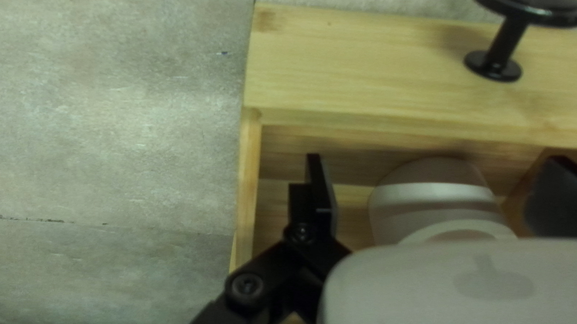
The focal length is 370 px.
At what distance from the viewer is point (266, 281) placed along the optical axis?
9.9cm

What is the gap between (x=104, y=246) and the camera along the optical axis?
276 mm

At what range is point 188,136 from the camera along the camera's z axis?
19.4 centimetres

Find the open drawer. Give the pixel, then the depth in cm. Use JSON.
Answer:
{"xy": [382, 71], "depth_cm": 11.2}

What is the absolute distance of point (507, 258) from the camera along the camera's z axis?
8.0 cm

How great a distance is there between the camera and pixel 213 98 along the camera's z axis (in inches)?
6.91

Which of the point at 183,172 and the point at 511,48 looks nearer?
the point at 511,48

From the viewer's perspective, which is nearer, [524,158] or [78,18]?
[78,18]

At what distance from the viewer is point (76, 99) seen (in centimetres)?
17.6

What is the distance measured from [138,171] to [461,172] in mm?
174

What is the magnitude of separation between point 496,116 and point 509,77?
0.073 ft

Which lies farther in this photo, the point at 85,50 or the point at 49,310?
the point at 49,310

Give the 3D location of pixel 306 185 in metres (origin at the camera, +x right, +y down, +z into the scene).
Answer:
(0.006, 0.009, 0.138)

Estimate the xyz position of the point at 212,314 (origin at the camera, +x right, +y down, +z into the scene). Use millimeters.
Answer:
(-19, 38, 92)

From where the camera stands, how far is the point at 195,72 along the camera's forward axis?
0.165 m

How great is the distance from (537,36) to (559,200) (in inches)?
2.45

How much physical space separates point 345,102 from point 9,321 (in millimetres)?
469

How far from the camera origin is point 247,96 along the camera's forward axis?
0.096 metres
